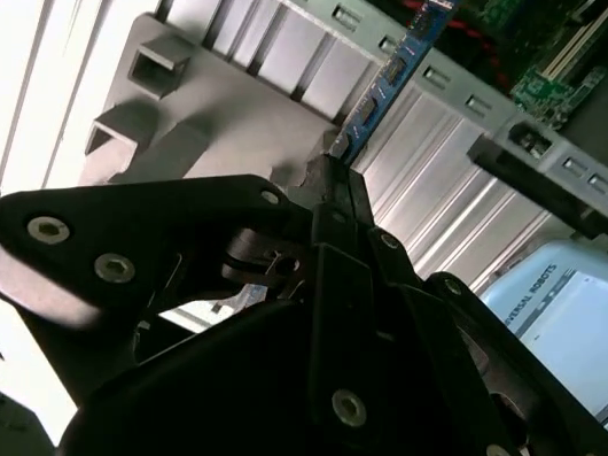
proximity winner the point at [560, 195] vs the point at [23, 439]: the point at [560, 195]
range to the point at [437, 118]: 36.5 centimeters
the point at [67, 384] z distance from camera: 6.5 centimeters
